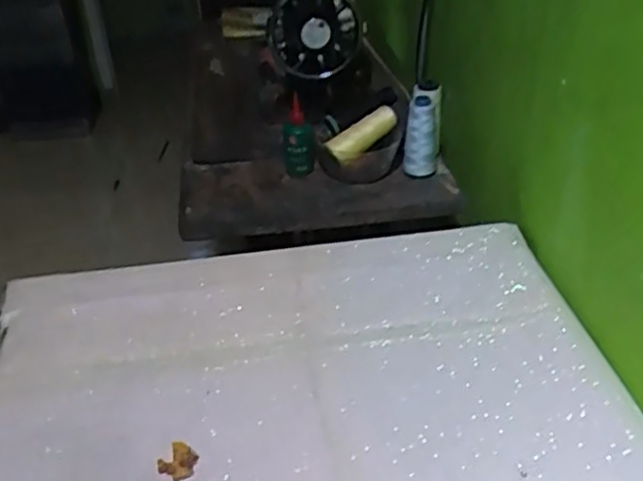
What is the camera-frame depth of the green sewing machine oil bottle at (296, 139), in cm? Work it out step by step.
Opposite edges: (294, 91), (304, 176)
Real span parallel to the image plane ≈ 12.1 cm
Apparent span = √((304 - 294)² + (176 - 91)²) = 86 px
Focal length ≈ 670 px
Distance from the camera = focal length · real span / apparent span = 670 · 12.1 / 86 = 94.3 cm
